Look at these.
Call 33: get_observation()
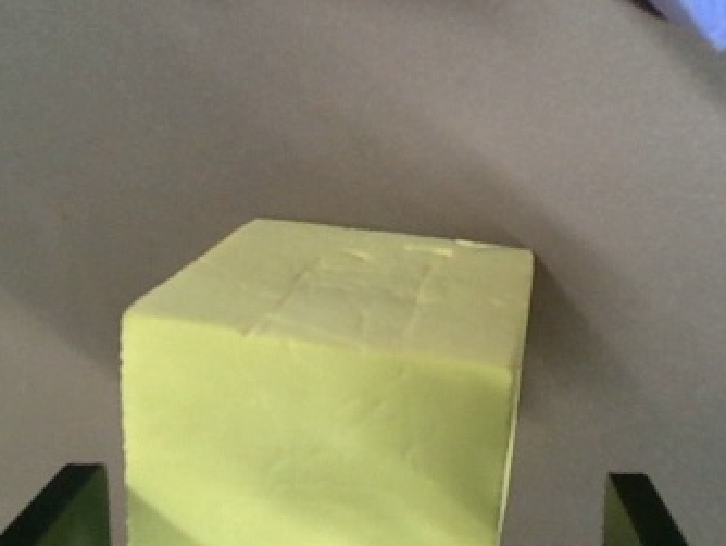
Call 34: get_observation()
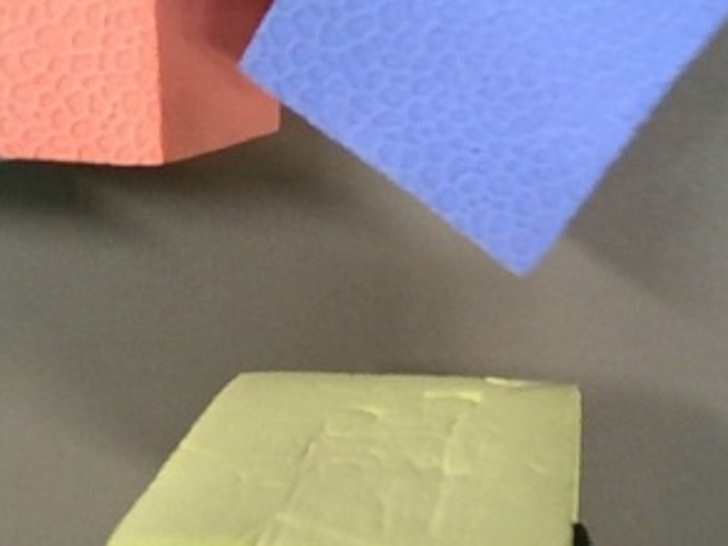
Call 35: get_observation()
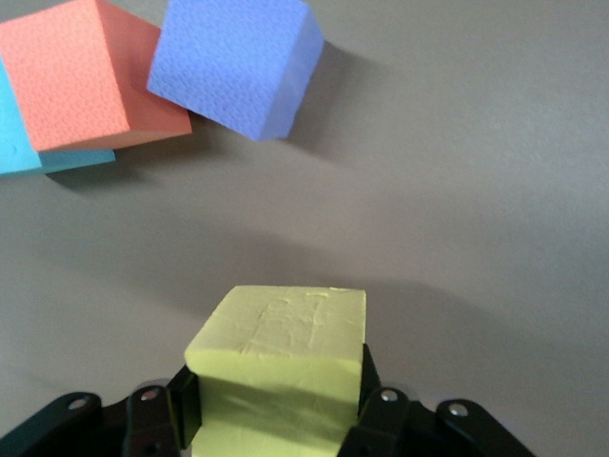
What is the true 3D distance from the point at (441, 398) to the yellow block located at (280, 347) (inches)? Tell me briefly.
roughly 6.9 inches
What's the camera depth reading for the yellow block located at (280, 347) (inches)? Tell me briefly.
About 4.9 inches from the camera.
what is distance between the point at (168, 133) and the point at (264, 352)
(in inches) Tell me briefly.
Somewhere around 6.0 inches.
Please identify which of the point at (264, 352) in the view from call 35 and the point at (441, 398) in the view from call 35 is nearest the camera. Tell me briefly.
Looks like the point at (264, 352) in the view from call 35.
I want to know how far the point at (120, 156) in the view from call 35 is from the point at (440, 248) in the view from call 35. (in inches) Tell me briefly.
I'd say 8.5 inches.
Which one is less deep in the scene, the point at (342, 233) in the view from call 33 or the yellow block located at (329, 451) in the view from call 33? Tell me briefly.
Pretty sure it's the yellow block located at (329, 451) in the view from call 33.
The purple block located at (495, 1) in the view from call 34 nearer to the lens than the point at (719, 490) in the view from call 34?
Yes
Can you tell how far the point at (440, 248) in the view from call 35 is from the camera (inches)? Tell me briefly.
It's 8.8 inches away.
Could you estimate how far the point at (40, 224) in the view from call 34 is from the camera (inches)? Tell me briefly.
Approximately 9.5 inches.
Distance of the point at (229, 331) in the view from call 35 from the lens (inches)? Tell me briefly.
Looks like 5.3 inches.
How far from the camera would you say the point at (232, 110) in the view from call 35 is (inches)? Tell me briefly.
About 6.5 inches.
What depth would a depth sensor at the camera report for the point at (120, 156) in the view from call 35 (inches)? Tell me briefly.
Approximately 9.7 inches.
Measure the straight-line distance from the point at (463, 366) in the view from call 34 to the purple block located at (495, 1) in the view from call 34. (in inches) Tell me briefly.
Roughly 4.0 inches in a straight line.
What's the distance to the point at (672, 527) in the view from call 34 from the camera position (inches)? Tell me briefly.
The point at (672, 527) in the view from call 34 sits about 8.8 inches away.
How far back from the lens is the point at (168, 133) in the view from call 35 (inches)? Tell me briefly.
Roughly 8.6 inches.
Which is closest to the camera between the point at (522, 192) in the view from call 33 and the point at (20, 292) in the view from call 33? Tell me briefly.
Looks like the point at (522, 192) in the view from call 33.
